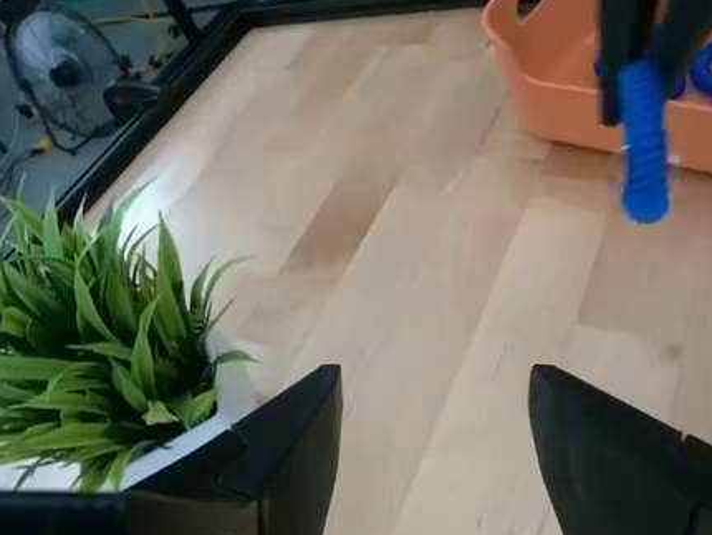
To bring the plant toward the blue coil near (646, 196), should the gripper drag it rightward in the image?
yes

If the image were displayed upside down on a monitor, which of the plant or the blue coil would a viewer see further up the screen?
the plant

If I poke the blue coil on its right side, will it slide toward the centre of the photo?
yes

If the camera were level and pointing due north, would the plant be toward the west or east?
west

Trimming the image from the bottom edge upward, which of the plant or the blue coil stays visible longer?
the blue coil

